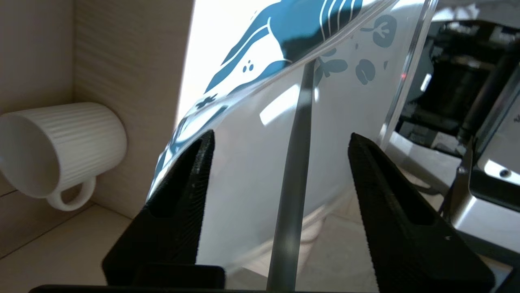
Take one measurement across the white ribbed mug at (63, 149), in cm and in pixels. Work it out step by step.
Actual size ≈ 12.1 cm
Edge pixels: (63, 104), (63, 211)
Size in the image = 211 - 104 = 107 px
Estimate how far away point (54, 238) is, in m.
0.317
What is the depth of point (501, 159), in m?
0.313
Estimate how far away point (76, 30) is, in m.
0.308
